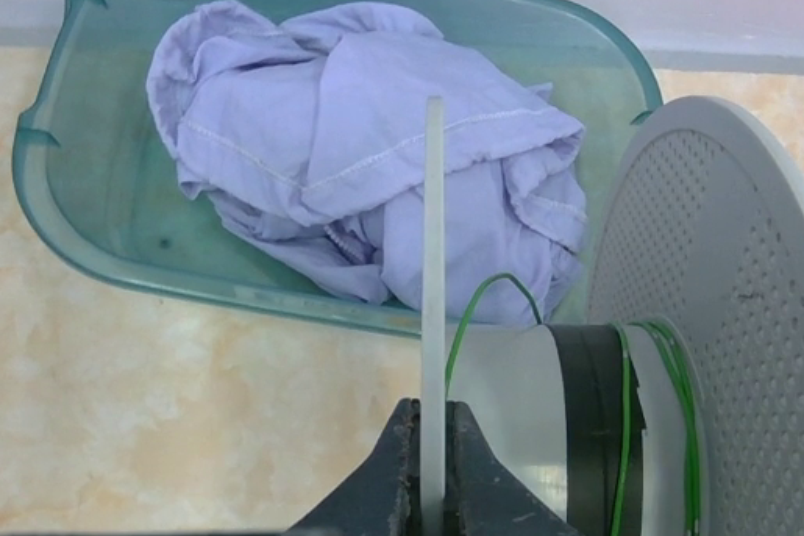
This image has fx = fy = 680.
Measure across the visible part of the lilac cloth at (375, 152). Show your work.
Actual size ≈ 26.7 cm
Edge pixels: (154, 116), (577, 186)
Size in pixels = √((577 − 154)² + (186 − 116)²) = 429 px
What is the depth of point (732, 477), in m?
0.140
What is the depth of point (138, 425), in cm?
39.4
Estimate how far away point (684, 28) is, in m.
0.573
